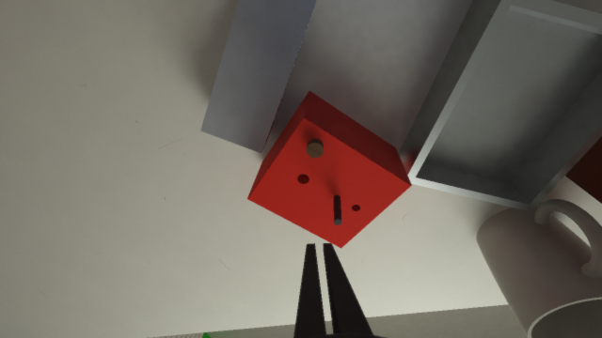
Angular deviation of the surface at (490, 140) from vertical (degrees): 90
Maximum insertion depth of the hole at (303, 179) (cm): 1
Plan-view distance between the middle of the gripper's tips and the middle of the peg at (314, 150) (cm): 4
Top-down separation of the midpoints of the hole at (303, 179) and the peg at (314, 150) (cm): 3
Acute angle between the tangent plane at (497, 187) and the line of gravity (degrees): 0
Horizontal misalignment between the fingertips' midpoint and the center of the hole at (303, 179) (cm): 2
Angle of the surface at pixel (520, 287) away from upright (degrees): 1
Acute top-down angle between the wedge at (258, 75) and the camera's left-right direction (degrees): 69
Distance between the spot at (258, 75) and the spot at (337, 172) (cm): 9
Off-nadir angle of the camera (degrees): 33
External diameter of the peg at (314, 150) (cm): 1
